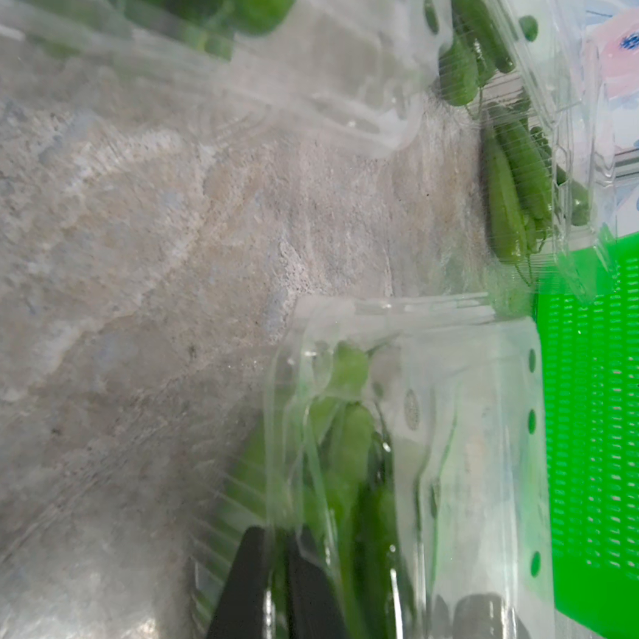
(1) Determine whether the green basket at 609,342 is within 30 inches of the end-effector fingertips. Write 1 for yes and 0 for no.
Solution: 1
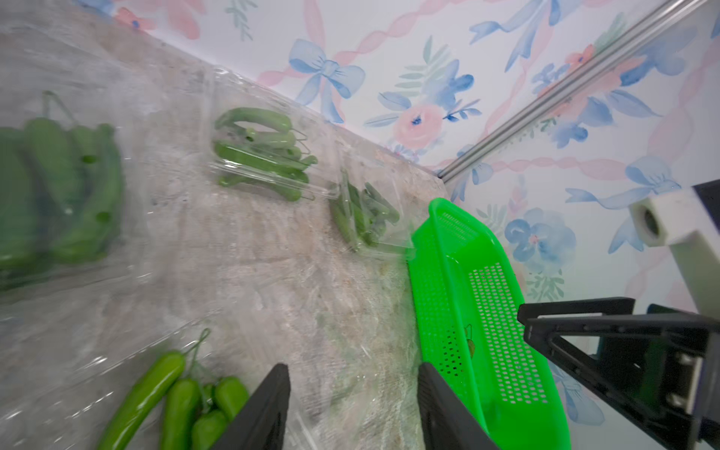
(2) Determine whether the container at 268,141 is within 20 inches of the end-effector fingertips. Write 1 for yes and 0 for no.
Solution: 1
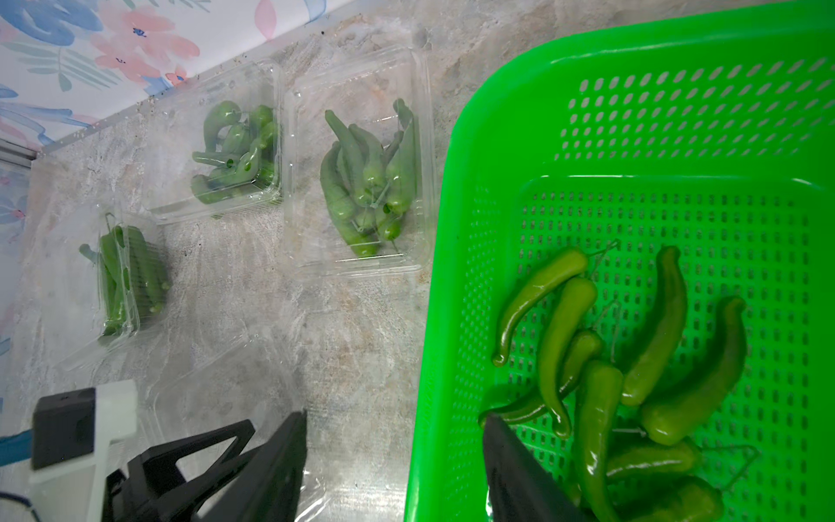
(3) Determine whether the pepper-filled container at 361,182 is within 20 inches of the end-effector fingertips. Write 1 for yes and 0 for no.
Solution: 1
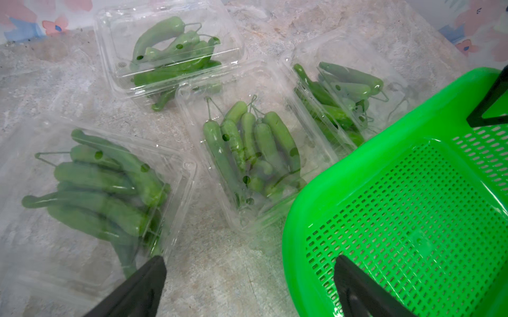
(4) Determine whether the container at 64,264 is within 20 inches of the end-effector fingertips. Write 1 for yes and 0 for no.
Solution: 1
